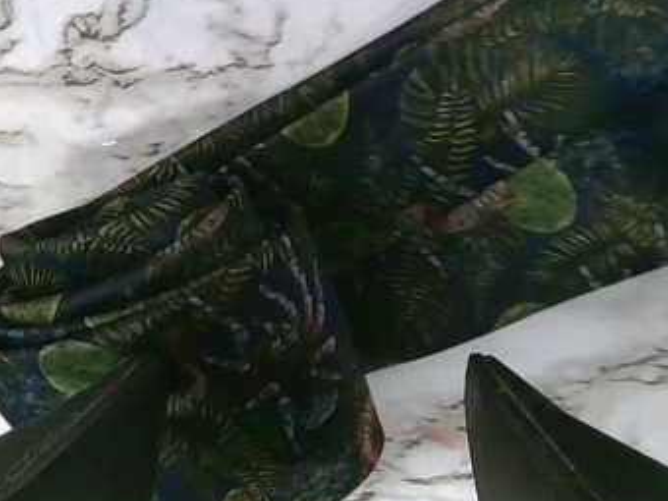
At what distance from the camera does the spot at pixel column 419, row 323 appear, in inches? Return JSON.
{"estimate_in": 7.0}
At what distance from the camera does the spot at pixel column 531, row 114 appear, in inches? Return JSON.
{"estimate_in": 5.9}
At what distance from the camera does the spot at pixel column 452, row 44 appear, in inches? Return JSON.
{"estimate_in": 5.8}
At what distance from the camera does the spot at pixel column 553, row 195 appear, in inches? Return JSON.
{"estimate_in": 6.4}
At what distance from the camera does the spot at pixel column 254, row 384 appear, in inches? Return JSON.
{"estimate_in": 5.9}
